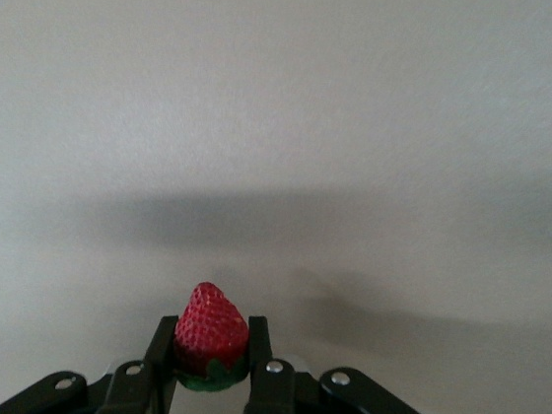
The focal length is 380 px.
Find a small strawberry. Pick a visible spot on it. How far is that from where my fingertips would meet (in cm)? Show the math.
Where the fingertips would meet: pixel (213, 336), depth: about 16.4 cm
Small strawberry: pixel (211, 329), depth: about 13.6 cm
Ahead = object depth - fingertip depth = 13.6 - 16.4 = -2.8 cm
Right of the fingertips: about 0.1 cm
Down from the fingertips: about -1.3 cm
Distance = sqrt(ahead^2 + right^2 + down^2) = sqrt((-2.8)^2 + 0.1^2 + (-1.3)^2) = 3.1 cm
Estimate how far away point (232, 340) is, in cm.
13.5
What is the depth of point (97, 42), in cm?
22.8
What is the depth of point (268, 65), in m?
0.189
